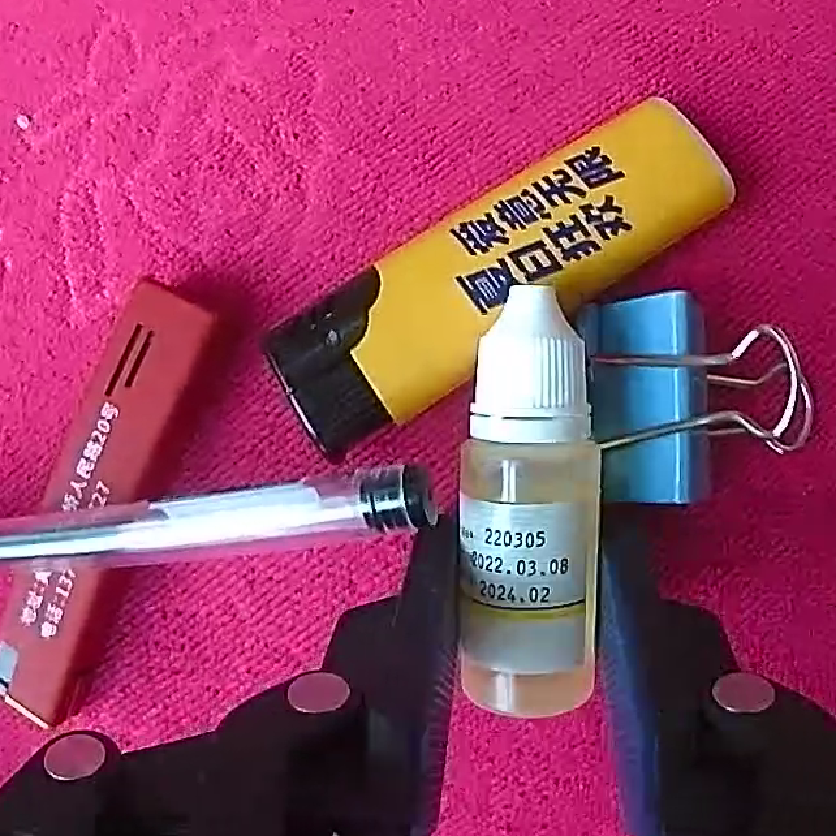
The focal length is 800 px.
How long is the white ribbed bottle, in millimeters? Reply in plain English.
62mm end to end.

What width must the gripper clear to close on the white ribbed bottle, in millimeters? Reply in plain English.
I'd estimate 19mm.

